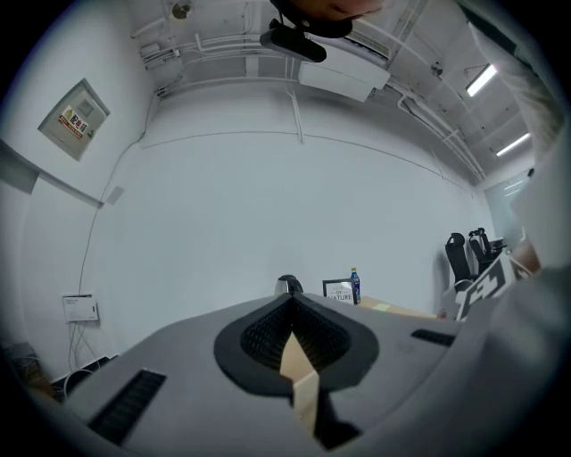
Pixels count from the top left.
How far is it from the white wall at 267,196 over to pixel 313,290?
The distance is about 0.709 metres.

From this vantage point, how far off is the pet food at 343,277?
This photo doesn't show any pet food.

